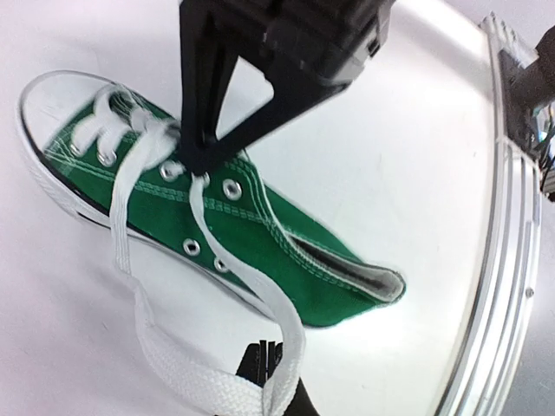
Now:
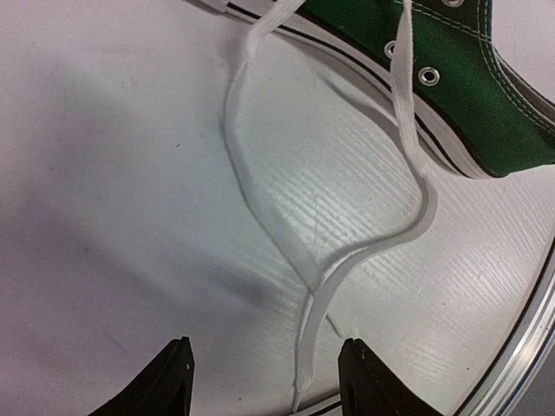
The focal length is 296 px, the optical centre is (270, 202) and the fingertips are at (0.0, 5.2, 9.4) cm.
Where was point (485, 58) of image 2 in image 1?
[275, 237]
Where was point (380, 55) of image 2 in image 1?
[182, 252]
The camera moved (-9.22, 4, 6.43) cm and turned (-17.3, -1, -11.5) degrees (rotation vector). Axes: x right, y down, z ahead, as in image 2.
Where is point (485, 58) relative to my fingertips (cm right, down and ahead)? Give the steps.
Match in image 1: (275, 237)
Lens distortion: too large to triangulate
Depth ≈ 8.6 cm
Right of the camera ≈ 8.6 cm
Down from the camera ≈ -5.7 cm
From the fingertips = (right, down, depth) - fingertips = (8.6, -5.7, 8.6) - (0.0, 5.2, 9.4) = (8.6, -10.9, -0.8) cm
Would the fingertips close on that exact spot? no
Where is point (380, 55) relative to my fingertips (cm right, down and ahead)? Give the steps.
Match in image 1: (182, 252)
Lens distortion: too large to triangulate
Depth ≈ 10.1 cm
Right of the camera ≈ 4.3 cm
Down from the camera ≈ -5.8 cm
From the fingertips = (right, down, depth) - fingertips = (4.3, -5.8, 10.1) - (0.0, 5.2, 9.4) = (4.3, -11.0, 0.7) cm
Would the fingertips close on that exact spot? no
